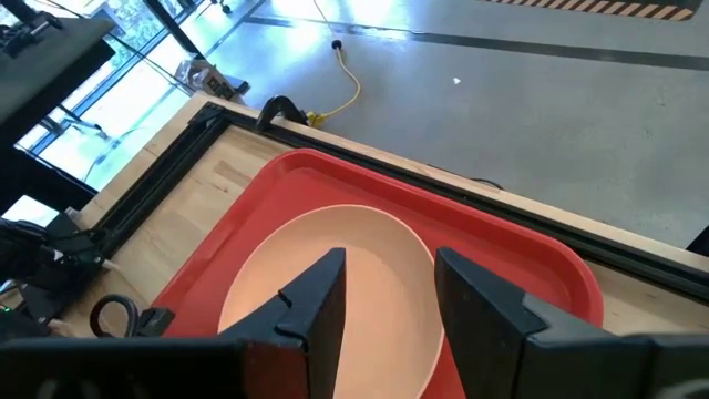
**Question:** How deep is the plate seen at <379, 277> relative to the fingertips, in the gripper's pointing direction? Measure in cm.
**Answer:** 25.0

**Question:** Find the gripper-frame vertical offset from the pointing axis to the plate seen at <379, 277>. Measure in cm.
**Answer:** 16.4 down

